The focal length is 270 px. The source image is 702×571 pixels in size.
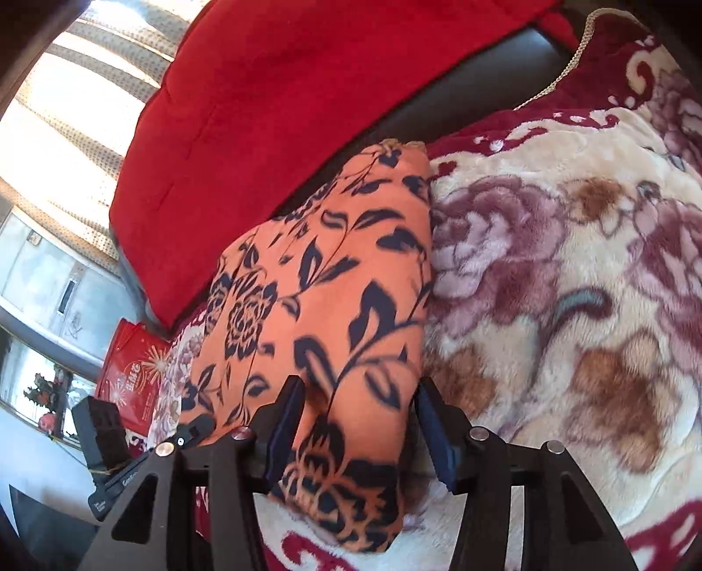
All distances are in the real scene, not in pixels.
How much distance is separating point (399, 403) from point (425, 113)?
13.94 inches

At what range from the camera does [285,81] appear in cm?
30.6

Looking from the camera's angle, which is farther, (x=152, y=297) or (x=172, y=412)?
(x=152, y=297)

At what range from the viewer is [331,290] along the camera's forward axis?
0.127 m

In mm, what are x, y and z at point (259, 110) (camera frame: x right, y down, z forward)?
(-157, -326, 344)

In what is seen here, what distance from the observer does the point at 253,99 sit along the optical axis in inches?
13.15

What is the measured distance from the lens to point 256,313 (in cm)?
15.9

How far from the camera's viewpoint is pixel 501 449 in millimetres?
62

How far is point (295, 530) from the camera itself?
5.81 inches

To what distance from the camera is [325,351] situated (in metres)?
0.115

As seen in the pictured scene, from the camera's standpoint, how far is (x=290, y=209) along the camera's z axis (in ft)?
1.406

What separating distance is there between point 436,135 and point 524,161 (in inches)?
6.60

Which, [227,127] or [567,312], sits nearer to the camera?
[567,312]

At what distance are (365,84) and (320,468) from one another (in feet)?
1.378

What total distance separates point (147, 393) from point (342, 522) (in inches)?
29.67

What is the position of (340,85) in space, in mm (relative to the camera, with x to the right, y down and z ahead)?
(-18, -315, 292)

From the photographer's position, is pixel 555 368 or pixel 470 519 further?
pixel 555 368

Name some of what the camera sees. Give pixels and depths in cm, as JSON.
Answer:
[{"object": "bag", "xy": [132, 374], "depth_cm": 54.5}]
